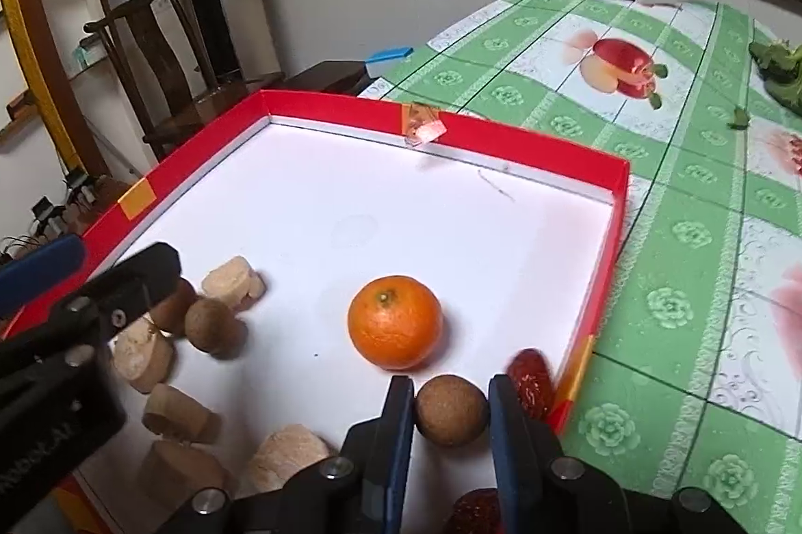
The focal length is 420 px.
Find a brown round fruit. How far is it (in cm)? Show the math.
Position in the image: (451, 409)
Edge pixels: (451, 375), (451, 448)
Span in the image = 448 - 375 = 73 px
Actual span ~ 2.0 cm
Distance = focal length * actual span / span in the image = 420 * 2.0 / 73 = 11.5 cm
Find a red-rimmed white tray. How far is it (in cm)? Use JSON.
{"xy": [616, 217], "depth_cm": 17.5}
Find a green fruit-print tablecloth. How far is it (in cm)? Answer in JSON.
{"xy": [794, 312], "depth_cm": 15.3}
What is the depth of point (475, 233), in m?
0.197
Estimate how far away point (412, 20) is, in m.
1.346
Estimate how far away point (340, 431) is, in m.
0.135
